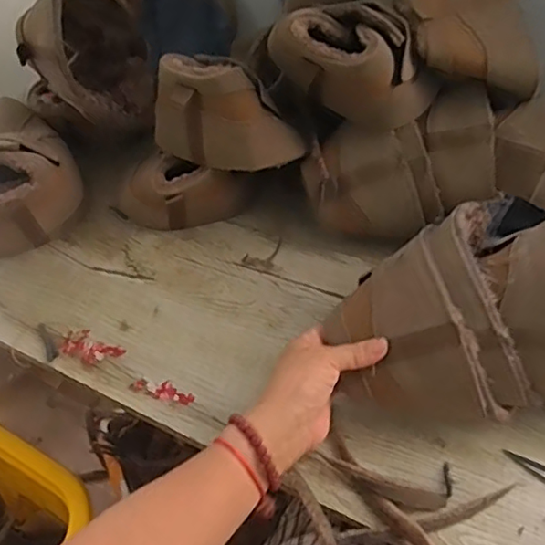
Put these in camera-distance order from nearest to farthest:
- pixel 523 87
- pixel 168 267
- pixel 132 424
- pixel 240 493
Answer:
pixel 240 493
pixel 523 87
pixel 168 267
pixel 132 424

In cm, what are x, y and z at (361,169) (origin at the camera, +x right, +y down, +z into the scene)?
(9.5, -11.1, 63.7)

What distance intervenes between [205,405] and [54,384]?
719 mm

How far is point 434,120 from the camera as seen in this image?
648mm

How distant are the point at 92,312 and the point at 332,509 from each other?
33.0cm

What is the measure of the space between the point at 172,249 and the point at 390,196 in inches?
10.41

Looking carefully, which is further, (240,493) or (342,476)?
(342,476)

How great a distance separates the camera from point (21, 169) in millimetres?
597

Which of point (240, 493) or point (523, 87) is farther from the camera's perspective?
point (523, 87)

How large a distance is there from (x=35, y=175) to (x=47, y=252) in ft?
0.48

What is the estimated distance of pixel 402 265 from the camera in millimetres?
498

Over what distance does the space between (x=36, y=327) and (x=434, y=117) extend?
49.7 cm

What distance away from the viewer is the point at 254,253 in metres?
0.70

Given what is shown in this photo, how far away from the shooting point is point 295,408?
1.469 feet

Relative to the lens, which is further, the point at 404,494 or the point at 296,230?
the point at 296,230

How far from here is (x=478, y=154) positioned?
0.63m

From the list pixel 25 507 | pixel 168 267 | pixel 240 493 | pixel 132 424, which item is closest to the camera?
pixel 240 493

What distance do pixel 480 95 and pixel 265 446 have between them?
1.457ft

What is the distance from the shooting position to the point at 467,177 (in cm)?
63.1

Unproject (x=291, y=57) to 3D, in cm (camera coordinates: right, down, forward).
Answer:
(1.9, -21.5, 58.4)

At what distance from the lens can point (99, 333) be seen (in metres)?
0.63

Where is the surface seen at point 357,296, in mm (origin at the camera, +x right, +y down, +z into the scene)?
(73, 21, 514)

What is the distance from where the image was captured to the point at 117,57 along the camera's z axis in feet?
2.35
